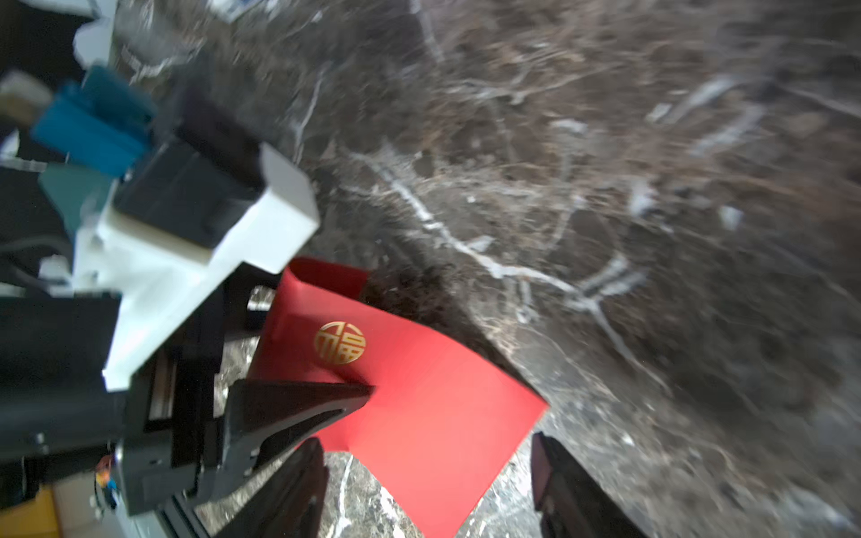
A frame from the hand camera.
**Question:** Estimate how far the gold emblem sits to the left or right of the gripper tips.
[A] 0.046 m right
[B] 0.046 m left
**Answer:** B

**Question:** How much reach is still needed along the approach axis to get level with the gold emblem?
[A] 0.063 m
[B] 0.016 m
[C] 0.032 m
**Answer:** A

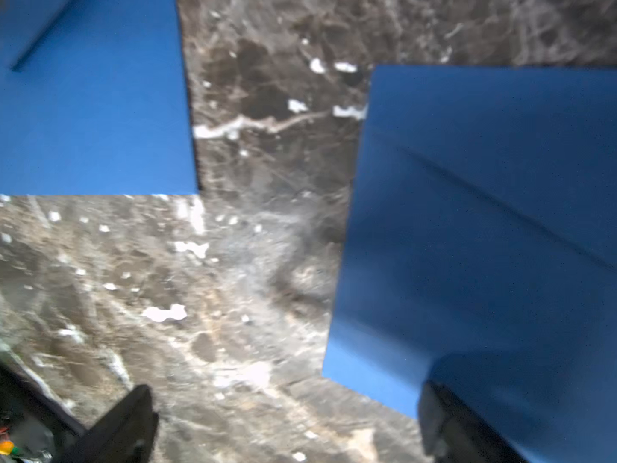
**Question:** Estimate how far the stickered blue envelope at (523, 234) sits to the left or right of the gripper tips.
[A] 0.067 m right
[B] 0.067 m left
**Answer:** A

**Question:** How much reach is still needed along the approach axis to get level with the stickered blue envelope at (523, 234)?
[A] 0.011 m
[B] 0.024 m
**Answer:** A

